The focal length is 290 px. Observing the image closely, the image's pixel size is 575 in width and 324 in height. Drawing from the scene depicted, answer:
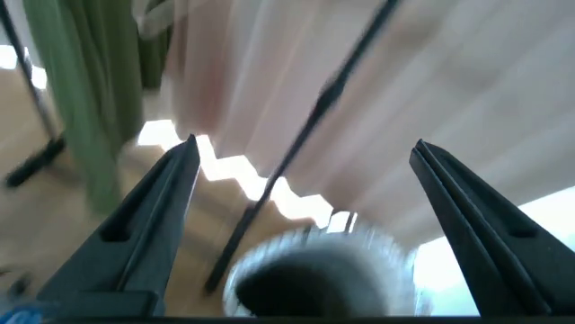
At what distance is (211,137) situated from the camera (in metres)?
1.171

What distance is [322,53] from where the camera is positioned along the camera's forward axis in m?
0.771

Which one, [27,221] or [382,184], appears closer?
[27,221]

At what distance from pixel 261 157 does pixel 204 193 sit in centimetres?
27.2

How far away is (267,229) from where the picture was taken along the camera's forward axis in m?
1.097

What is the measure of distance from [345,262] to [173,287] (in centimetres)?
53.4

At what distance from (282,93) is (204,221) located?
51.8cm

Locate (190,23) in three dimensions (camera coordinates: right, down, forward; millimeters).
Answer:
(-259, -378, 789)

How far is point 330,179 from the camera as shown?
1194 millimetres

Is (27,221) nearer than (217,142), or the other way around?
(27,221)

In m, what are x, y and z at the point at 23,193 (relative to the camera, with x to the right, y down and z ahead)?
(-0.792, 0.096, 0.866)

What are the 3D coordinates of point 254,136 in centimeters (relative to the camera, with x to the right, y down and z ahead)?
(-11.9, -9.9, 111.3)

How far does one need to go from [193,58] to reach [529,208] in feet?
3.482

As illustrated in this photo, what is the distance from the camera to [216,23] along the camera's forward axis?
2.529 ft

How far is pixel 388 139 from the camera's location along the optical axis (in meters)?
0.979

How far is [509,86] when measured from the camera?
0.732 m

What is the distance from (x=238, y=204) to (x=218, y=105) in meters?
0.370

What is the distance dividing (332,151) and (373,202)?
297 mm

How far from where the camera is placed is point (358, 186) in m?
1.182

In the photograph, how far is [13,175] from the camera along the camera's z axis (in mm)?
876
